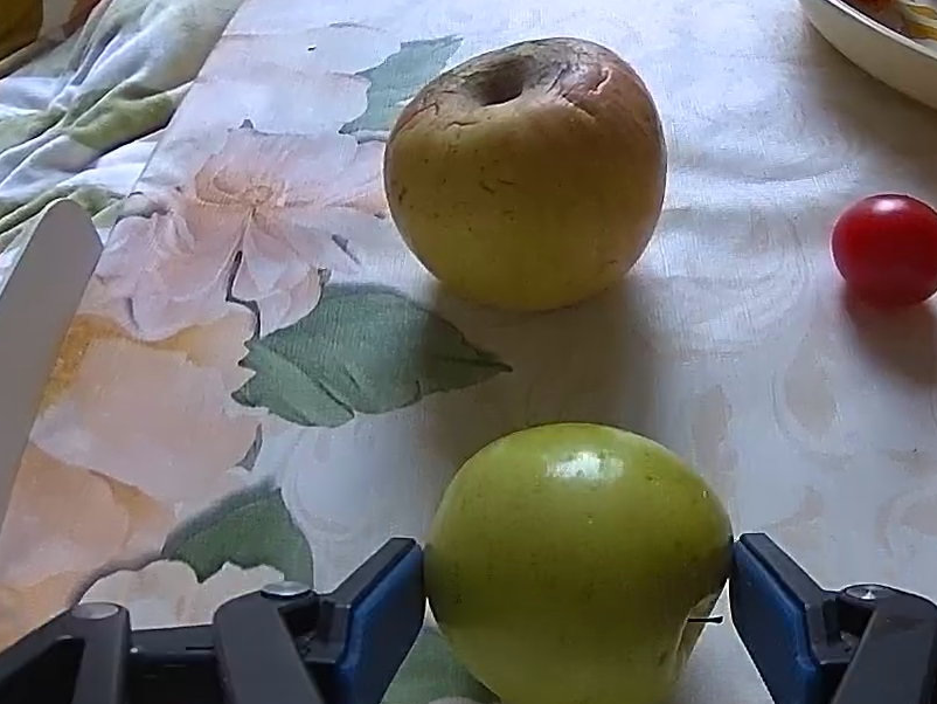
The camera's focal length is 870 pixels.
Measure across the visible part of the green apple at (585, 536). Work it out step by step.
Real span ≈ 4.8 cm
Opposite edges: (505, 700), (635, 434)
Apparent span = sqrt((635 - 505)^2 + (700 - 434)^2) = 296 px
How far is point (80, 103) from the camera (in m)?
0.62
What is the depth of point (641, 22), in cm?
32.8
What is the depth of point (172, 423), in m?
0.20
